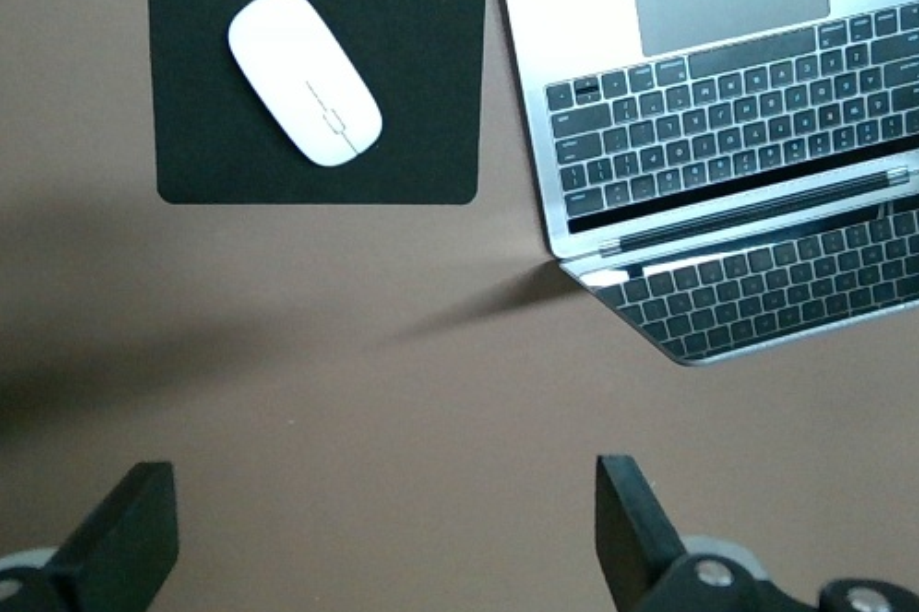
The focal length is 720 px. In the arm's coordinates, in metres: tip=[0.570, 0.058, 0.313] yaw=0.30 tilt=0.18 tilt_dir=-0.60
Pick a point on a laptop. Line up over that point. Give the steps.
Laptop: at (729, 59)
Going straight down, the gripper lands at: (364, 191)
Error right in the image ≈ 0.246 m
Error up in the image ≈ 0.082 m
Image right, in the arm's axes = (cos(yaw), sin(yaw)) = (cos(0.30), sin(0.30)) = (0.955, 0.296)
Image up, in the arm's axes = (-sin(yaw), cos(yaw)) = (-0.296, 0.955)
Move = error right * image right + error up * image up = 0.246 * (0.955, 0.296) + 0.082 * (-0.296, 0.955) = (0.211, 0.151) m
Target = tip + move = (0.570, 0.058) + (0.211, 0.151) = (0.781, 0.209) m
Distance to move = sqrt(0.211^2 + 0.151^2) = 0.259 m
Lined up already (within 0.02 m)? 0.259 >= 0.02, so no
